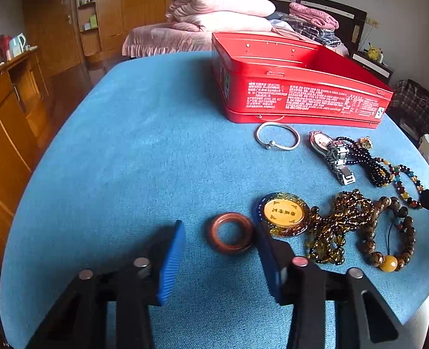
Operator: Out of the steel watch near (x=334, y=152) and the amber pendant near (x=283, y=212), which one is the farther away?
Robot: Of the two, the steel watch near (x=334, y=152) and the amber pendant near (x=283, y=212), the farther is the steel watch.
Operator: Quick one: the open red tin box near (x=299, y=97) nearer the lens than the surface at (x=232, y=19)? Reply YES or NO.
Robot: YES
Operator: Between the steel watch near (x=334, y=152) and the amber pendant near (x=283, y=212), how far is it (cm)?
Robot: The distance of the amber pendant near (x=283, y=212) from the steel watch near (x=334, y=152) is about 8.4 centimeters.
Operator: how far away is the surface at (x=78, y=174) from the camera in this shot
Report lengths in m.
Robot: The surface at (x=78, y=174) sits 0.156 meters from the camera.
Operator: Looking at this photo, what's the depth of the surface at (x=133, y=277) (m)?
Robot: The camera sees the surface at (x=133, y=277) at a depth of 0.063 meters.
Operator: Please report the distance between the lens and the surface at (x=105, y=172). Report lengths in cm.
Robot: The camera is separated from the surface at (x=105, y=172) by 15.7 centimeters.
